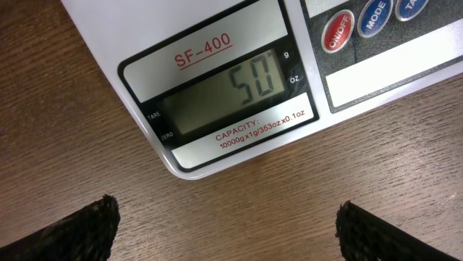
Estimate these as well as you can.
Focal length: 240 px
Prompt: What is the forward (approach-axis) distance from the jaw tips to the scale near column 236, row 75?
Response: About 2.4 centimetres.

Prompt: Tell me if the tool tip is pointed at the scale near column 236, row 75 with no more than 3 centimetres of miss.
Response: Nope.

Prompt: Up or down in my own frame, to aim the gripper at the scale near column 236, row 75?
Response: Up.

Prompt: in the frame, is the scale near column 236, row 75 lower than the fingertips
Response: Nope.

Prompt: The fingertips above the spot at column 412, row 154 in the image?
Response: Nope.

